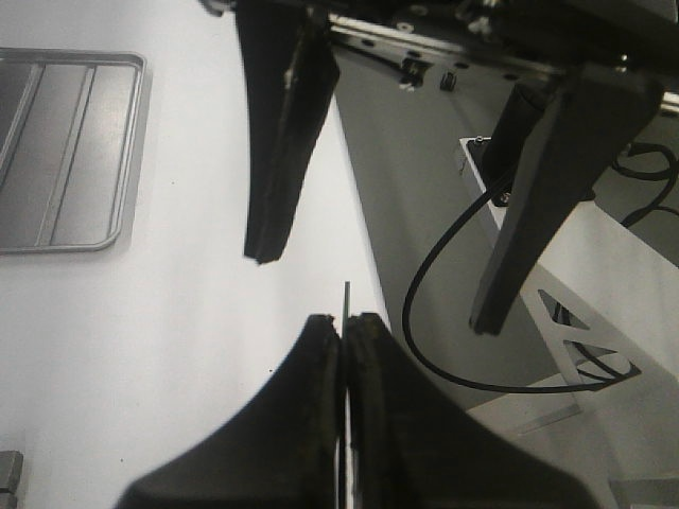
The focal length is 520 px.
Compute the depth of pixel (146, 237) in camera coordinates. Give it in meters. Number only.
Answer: 0.380
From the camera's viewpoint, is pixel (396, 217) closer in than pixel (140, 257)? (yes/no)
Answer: no
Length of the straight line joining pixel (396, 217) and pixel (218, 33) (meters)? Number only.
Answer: 1.204
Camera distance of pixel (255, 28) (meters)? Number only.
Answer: 0.140
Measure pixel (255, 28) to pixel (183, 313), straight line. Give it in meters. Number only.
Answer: 0.245
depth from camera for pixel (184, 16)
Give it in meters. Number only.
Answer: 0.576
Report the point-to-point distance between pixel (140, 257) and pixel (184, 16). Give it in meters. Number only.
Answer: 0.329
